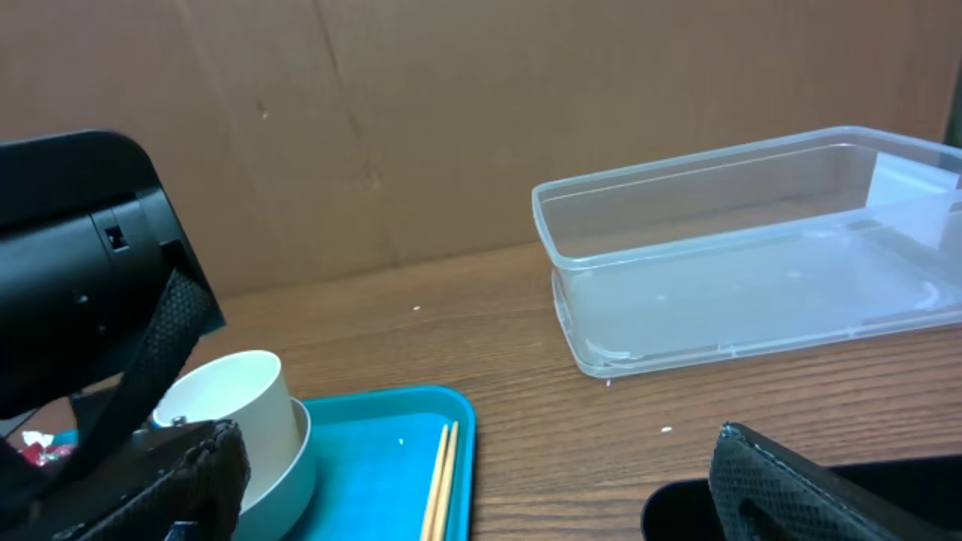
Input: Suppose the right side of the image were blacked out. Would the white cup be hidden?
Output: No.
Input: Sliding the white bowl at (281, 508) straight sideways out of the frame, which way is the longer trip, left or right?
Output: Right.
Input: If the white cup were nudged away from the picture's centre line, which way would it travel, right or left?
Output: Left.
